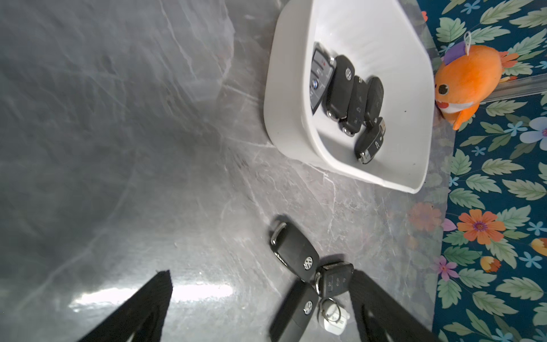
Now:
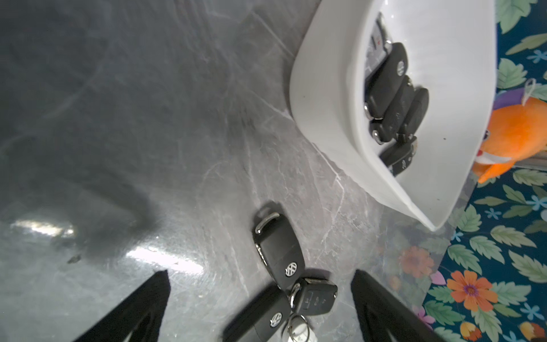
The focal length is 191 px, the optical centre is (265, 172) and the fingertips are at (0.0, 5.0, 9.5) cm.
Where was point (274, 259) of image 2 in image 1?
[292, 259]
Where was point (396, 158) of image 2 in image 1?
[369, 142]
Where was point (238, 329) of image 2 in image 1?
[280, 324]
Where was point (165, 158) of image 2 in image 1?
[191, 213]
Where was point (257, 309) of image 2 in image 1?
[290, 304]
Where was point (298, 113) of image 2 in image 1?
[277, 142]
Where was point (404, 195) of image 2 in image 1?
[374, 178]
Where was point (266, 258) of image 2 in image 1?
[286, 261]
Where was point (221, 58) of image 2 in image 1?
[210, 127]
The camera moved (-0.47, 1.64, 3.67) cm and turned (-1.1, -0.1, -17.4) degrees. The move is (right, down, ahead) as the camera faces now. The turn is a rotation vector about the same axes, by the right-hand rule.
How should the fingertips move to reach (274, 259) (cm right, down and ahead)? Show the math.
Match in image 1: (292, 259)
Lens distortion: small
With the camera's turn undone = (292, 259) rotated by (1.1, 0.1, 17.4) degrees = (266, 259)
Shift in x = 266 - 274 = -8 px, too small to triangulate
Depth ≈ 15.4 cm
Right of the camera ≈ 0.8 cm
Down from the camera ≈ 6.6 cm
From the fingertips = (right, down, depth) - fingertips = (0.8, 6.6, 15.4) - (0.0, 5.0, 9.5) = (0.8, 1.6, 5.9) cm
Is that point where the fingertips would close? no
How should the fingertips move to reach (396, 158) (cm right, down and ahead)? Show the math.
Match in image 1: (369, 142)
Lens distortion: small
With the camera's turn undone = (369, 142) rotated by (1.1, 0.1, 17.4) degrees = (374, 171)
Shift in x = 374 - 396 = -22 px
Pixels from centre = 374 - 265 = 109 px
Depth = (focal length · move right - pixels from centre · move ahead) / shift = (191 · (-0.47) - 109 · 3.67) / (-22) = (-89.77 - 400.03) / (-22) = -489.8 / (-22) = 22.3 cm
Right of the camera = (x - centre x) · depth / focal length = (396 - 265) · 22.3 / 191 = 15.3 cm
Down from the camera = (y - centre y) · depth / focal length = (158 - 172) · 22.3 / 191 = -1.6 cm
From the fingertips = (right, down, depth) - fingertips = (15.3, -1.6, 22.3) - (0.0, 5.0, 9.5) = (15.3, -6.6, 12.8) cm
Is that point where the fingertips would close? no
